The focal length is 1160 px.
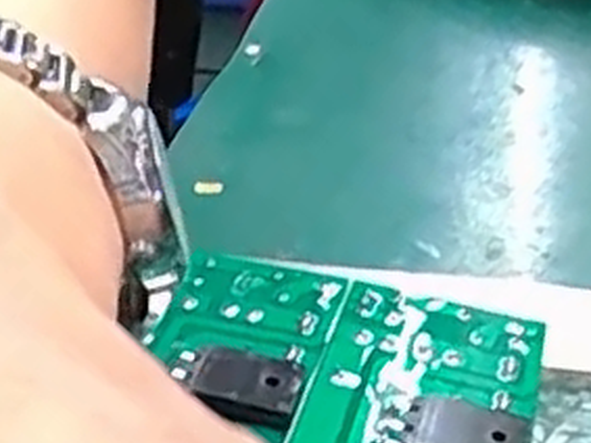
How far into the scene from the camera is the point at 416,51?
18.21 inches

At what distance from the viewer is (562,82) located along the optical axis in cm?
44.0

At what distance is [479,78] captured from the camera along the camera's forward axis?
43.5cm

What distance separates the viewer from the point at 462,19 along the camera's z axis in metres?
0.496

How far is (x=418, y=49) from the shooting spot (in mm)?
463
